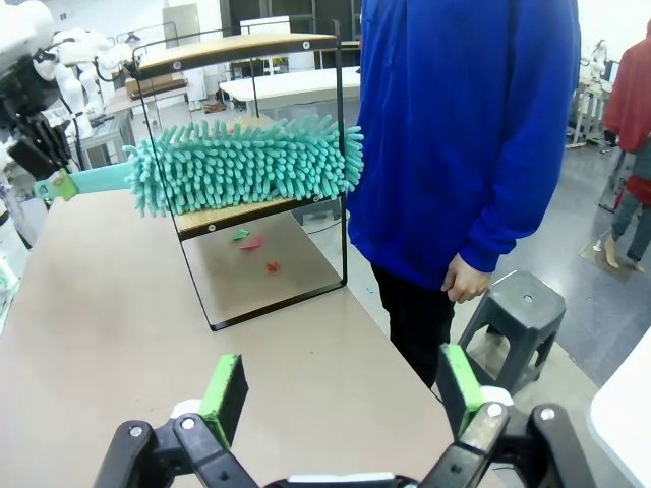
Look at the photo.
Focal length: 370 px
Estimate the true distance between the point at x=601, y=331 and the point at x=90, y=113. (Unit: m) Format: JSON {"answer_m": 3.61}
depth from camera for the point at x=217, y=107
(Unit: m) Format: JSON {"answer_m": 5.32}
Check which of the point at x=391, y=154 and the point at x=90, y=113 is farther from the camera. Format: JSON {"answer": "point at x=90, y=113"}
